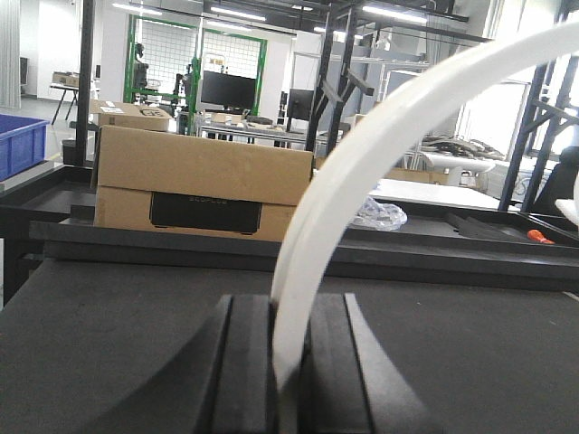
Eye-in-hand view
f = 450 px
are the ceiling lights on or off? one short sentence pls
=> The ceiling lights are on.
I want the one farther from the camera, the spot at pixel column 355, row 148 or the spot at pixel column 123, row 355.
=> I'd go with the spot at pixel column 123, row 355.
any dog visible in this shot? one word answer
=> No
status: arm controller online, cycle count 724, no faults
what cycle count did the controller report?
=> 724 cycles
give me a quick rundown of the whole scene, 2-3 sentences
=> The view is across a dark work surface in a workshop or lab, with a curved white tube-like piece close to the camera. A brown cardboard box sits at the back of the surface, with a blue plastic bin off to the left. Further back there are monitors, black metal frames and a green-framed mesh panel.
